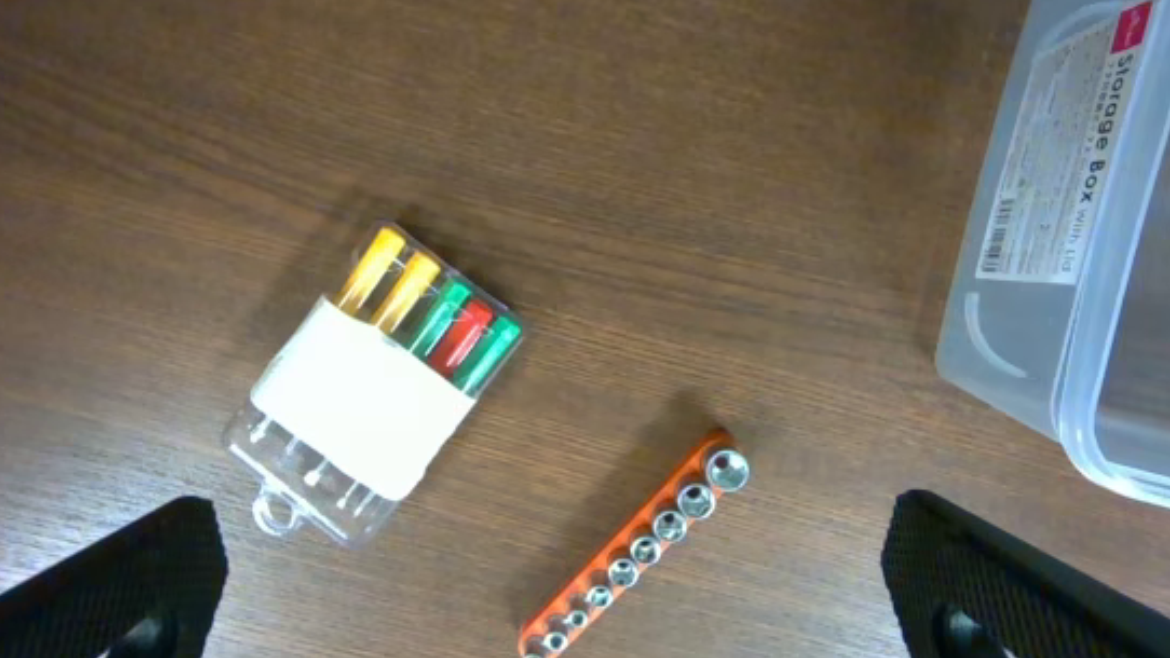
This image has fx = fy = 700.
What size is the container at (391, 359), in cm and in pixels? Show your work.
Actual size: about 13.2 cm
Edge pixels: (265, 529), (457, 271)
Size in pixels = sqrt((457 - 265)^2 + (529 - 271)^2) = 322 px
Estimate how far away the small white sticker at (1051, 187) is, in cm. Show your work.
Actual size: about 8.2 cm
Edge pixels: (1025, 281), (1097, 23)
Size in pixels = sqrt((1097 - 1025)^2 + (281 - 23)^2) = 268 px
Depth = focal length * actual size / size in pixels = 700 * 8.2 / 268 = 21.4 cm
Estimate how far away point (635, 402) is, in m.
0.280
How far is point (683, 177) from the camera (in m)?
0.275
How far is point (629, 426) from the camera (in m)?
0.281
